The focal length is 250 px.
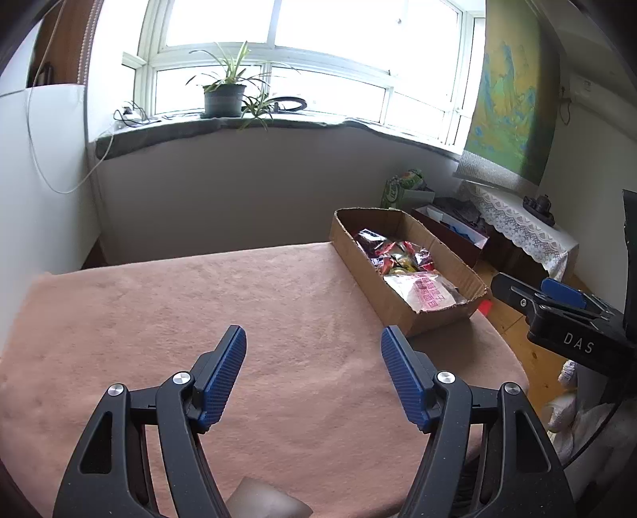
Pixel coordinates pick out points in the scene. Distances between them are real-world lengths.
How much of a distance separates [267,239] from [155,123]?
1.931 feet

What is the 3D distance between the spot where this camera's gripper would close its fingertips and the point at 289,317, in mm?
181

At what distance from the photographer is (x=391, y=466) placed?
163mm

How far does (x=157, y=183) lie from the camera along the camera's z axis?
24.50 inches

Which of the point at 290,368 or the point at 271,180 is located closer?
the point at 290,368

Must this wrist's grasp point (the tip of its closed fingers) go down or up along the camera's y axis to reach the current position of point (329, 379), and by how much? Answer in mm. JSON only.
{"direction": "down", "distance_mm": 87}

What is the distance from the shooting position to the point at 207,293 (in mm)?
316

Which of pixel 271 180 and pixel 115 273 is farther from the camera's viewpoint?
pixel 271 180

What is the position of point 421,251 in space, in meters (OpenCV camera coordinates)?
(0.191, -0.023, 0.404)

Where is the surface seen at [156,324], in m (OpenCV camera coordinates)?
(-0.199, 0.075, 0.258)

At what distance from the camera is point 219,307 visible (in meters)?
0.30

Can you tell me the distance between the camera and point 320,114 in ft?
4.38

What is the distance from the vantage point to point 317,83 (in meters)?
1.25

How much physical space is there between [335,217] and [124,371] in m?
0.39

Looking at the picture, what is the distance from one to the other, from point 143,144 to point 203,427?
2.572 ft

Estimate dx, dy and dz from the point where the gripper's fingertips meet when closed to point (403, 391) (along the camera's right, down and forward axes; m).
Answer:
(0.035, 0.014, -0.050)

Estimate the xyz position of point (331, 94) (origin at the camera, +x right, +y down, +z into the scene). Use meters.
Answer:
(0.120, -1.121, 1.327)

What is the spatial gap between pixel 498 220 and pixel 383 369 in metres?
1.12

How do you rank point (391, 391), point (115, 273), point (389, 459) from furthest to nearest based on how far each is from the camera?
1. point (115, 273)
2. point (391, 391)
3. point (389, 459)

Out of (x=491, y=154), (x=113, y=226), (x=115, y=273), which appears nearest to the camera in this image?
(x=115, y=273)

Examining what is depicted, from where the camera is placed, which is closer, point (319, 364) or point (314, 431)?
point (314, 431)

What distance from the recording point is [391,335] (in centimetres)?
10.5

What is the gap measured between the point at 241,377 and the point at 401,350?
0.635 ft

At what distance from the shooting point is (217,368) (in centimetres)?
8.0

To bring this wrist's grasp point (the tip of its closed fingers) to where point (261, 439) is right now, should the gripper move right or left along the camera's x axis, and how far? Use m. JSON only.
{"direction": "left", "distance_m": 0.047}

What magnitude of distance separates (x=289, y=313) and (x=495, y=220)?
1167mm

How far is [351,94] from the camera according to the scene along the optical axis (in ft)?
4.47
